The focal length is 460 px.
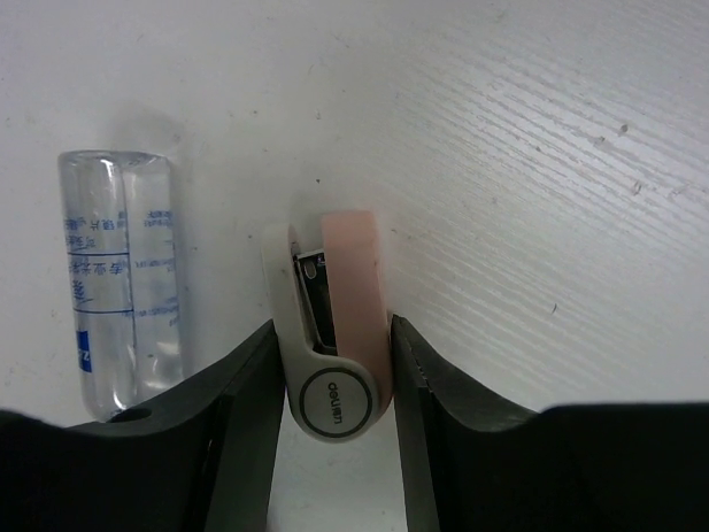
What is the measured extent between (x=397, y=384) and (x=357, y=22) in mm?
112

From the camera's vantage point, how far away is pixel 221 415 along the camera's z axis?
77 millimetres

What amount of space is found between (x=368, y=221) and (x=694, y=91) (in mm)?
105

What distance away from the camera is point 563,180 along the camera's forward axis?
14.2 cm

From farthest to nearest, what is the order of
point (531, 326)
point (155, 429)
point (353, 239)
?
point (531, 326) → point (353, 239) → point (155, 429)

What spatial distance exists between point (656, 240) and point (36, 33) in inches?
8.68

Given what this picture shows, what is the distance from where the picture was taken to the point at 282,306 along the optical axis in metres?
0.13

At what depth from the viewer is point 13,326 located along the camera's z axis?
178 millimetres

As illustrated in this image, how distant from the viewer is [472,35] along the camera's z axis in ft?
0.46

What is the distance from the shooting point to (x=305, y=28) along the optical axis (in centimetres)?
14.6

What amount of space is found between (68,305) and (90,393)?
0.155ft

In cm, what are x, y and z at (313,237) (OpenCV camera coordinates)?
(-1.4, -1.0, 15.6)

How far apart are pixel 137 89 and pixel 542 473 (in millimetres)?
171

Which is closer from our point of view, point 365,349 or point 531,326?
point 365,349

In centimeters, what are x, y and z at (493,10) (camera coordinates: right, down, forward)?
(4.2, -7.8, 13.8)

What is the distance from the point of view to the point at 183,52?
0.502 feet

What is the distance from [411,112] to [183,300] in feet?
0.34

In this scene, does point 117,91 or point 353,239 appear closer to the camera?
point 353,239

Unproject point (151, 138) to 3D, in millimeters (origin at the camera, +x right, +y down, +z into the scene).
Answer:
(-71, -45, 159)

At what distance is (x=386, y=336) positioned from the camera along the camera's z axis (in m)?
0.13

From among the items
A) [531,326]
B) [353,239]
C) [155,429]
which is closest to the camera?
[155,429]

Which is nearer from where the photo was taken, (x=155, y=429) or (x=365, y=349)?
(x=155, y=429)

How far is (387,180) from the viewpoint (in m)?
0.15
